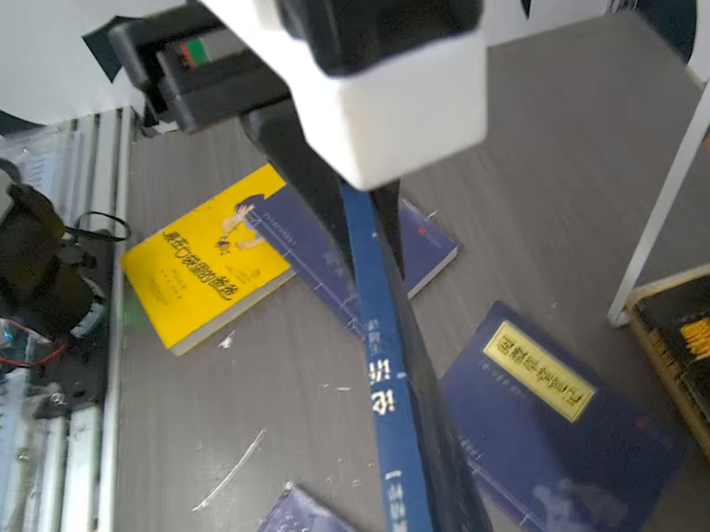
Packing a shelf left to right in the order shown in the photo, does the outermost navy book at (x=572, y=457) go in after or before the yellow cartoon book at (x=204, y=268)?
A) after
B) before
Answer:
A
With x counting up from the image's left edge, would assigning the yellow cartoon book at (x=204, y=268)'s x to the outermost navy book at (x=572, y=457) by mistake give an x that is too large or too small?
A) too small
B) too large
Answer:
A
